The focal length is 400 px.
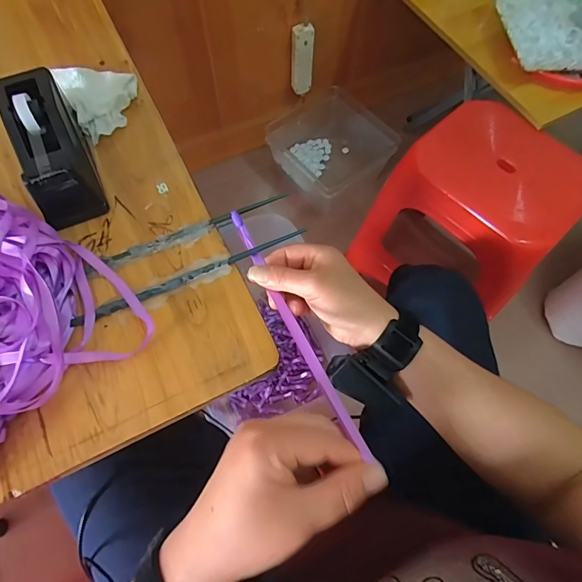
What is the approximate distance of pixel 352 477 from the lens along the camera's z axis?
24.4 centimetres

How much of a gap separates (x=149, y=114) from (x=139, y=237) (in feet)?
0.553

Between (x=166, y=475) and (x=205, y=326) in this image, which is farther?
(x=166, y=475)

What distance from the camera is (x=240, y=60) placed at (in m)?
1.110

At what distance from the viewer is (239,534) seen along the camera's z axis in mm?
228

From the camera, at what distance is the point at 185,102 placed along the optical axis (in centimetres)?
105.7

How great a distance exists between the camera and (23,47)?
52.0 cm

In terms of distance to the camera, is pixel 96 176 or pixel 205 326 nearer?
pixel 205 326

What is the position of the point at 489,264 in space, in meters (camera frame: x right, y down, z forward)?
(0.378, -0.051, 0.769)

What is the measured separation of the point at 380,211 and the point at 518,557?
2.422 ft

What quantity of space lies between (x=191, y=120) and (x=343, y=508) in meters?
1.086

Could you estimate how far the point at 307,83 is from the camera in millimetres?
1211

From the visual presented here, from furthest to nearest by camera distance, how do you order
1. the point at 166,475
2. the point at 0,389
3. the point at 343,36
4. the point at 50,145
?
the point at 343,36, the point at 166,475, the point at 50,145, the point at 0,389

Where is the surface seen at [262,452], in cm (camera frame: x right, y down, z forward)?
(-1.7, 9.5, 23.7)

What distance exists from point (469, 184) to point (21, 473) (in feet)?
2.593

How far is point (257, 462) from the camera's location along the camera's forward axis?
23.5 cm

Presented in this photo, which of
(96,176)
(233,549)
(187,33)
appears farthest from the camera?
(187,33)

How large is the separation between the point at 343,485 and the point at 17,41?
2.141ft

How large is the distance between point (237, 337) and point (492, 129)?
2.202ft

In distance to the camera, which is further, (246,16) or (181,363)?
(246,16)

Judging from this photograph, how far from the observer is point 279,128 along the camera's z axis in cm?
120.9

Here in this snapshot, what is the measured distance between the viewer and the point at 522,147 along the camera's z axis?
0.760m

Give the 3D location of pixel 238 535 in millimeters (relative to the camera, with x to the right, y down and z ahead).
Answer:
(-30, 138, 228)
